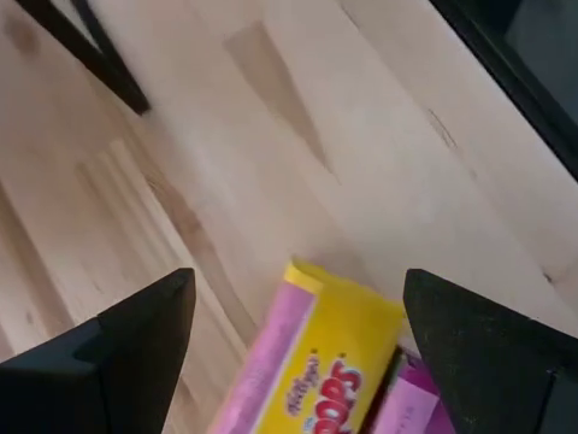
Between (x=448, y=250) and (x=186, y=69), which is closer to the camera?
(x=448, y=250)

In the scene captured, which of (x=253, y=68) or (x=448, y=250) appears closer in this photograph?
(x=448, y=250)

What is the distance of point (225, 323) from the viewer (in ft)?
0.80

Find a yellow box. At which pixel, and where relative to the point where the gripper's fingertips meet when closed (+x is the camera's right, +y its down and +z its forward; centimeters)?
(318,351), offset (0.4, 2.0, 0.8)

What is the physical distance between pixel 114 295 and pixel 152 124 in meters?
0.12

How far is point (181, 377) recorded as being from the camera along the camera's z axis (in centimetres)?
23.9

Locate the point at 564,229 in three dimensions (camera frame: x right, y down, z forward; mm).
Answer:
(170, 8, 248)

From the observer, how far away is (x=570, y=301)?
0.24 metres

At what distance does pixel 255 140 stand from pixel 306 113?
39 millimetres

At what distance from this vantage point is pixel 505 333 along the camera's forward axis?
2.83 inches

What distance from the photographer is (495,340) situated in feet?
0.24

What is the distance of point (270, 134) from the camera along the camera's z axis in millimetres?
263

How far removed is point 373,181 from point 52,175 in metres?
0.22

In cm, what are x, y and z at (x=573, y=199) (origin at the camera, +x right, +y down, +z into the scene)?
(17.8, -1.1, 25.1)

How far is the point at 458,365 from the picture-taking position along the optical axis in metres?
0.08

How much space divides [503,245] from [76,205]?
11.02 inches

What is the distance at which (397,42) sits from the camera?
0.891ft
